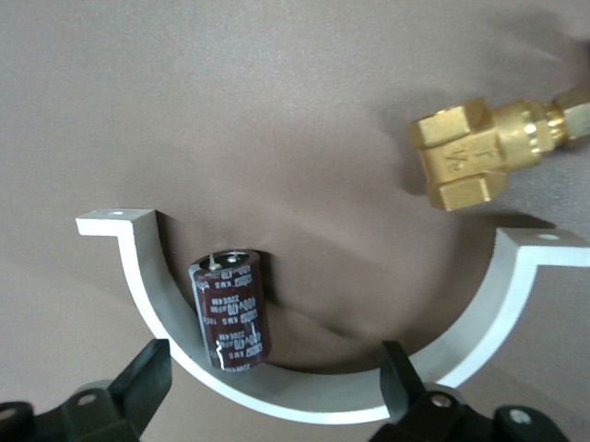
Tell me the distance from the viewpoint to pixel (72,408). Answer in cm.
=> 10.1 cm.
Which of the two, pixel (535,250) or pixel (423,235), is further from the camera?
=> Pixel (423,235).
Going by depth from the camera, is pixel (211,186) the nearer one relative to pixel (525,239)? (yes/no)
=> No.
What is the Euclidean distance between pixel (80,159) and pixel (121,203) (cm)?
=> 2.7 cm.
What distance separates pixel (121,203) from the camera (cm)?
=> 17.0 cm.
